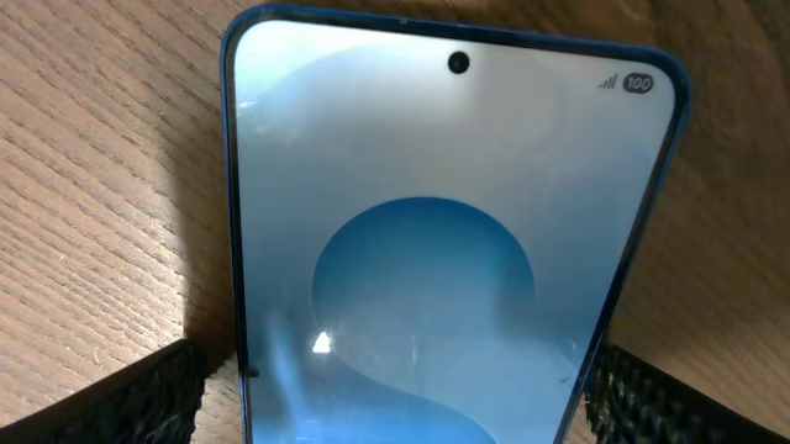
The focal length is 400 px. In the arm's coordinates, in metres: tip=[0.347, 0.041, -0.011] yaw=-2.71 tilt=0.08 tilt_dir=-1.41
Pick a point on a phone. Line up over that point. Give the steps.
Phone: pixel (448, 149)
Where the gripper would land: (394, 364)
Offset right in the picture ≈ 0.010 m
Offset up in the picture ≈ 0.052 m
Picture right, in the arm's axes = (cos(yaw), sin(yaw)) = (cos(-2.71), sin(-2.71)) = (-0.908, -0.418)
Picture up, in the arm's axes = (-sin(yaw), cos(yaw)) = (0.418, -0.908)
Move = offset right × picture right + offset up × picture up = 0.010 × (-0.908, -0.418) + 0.052 × (0.418, -0.908) = (0.013, -0.051) m
New position = tip + move = (0.347, 0.041) + (0.013, -0.051) = (0.360, -0.010) m
Length of the move = √(0.013² + (-0.051)²) = 0.053 m
Already lined up (within 0.02 m)? 0.053 ≥ 0.02, so no
